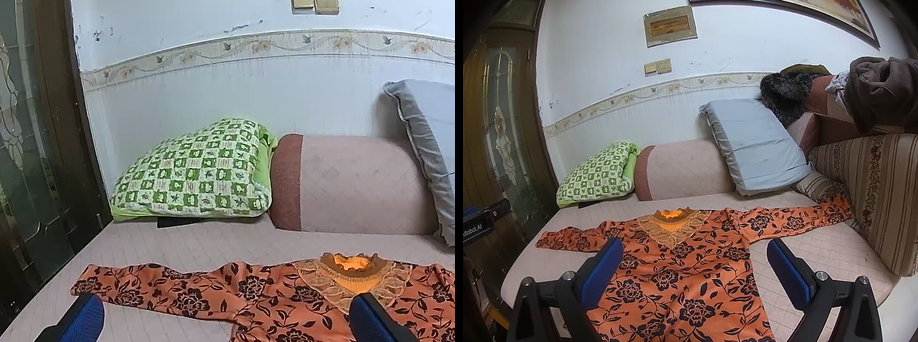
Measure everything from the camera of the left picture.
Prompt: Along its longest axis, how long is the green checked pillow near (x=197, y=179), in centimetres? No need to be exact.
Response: Around 48 centimetres long.

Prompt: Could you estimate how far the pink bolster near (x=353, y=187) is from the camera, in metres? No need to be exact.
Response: I'd estimate 0.76 metres.

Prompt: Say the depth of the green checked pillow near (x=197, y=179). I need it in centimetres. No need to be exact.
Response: Looks like 83 centimetres.

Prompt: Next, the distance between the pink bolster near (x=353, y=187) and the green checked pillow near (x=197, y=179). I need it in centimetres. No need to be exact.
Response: Just about 45 centimetres.

